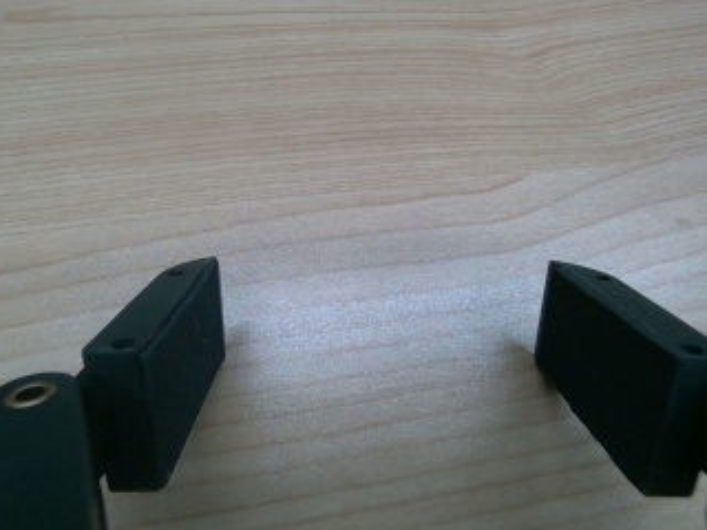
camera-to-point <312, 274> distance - 4.6 inches
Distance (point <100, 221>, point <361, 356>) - 3.0 inches
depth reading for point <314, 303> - 4.4 inches
